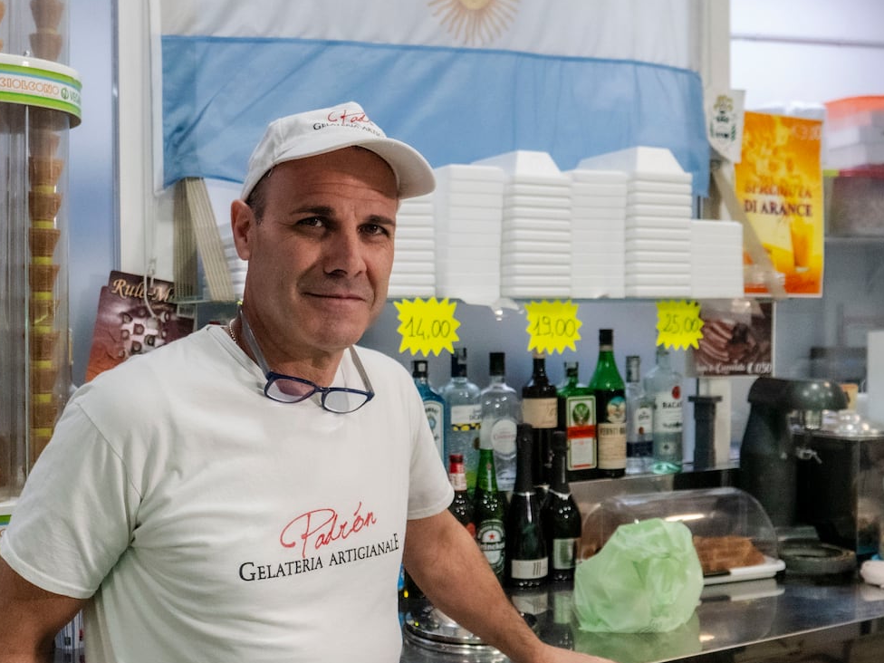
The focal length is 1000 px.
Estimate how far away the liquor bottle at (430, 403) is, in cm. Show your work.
Edge pixels: (413, 360), (444, 456)
True size ≈ 23.5 cm
Size in the image = √((444 − 413)² + (456 − 360)²) = 101 px
Depth = focal length × true size / size in the image = 1000 × 23.5 / 101 = 232.7 cm
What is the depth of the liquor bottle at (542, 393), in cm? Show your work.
Edge pixels: (539, 356), (540, 429)
True size ≈ 17.8 cm
Size in the image = √((540 − 539)² + (429 − 356)²) = 73 px
Depth = focal length × true size / size in the image = 1000 × 17.8 / 73 = 243.8 cm
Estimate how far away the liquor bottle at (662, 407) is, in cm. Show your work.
Edge pixels: (661, 345), (667, 471)
True size ≈ 34.0 cm
Size in the image = √((667 − 661)² + (471 − 345)²) = 126 px
Depth = focal length × true size / size in the image = 1000 × 34.0 / 126 = 269.8 cm
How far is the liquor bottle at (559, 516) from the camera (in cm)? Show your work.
Edge pixels: (552, 433), (571, 582)
True size ≈ 36.1 cm
Size in the image = √((571 − 552)² + (582 − 433)²) = 150 px
Depth = focal length × true size / size in the image = 1000 × 36.1 / 150 = 240.7 cm
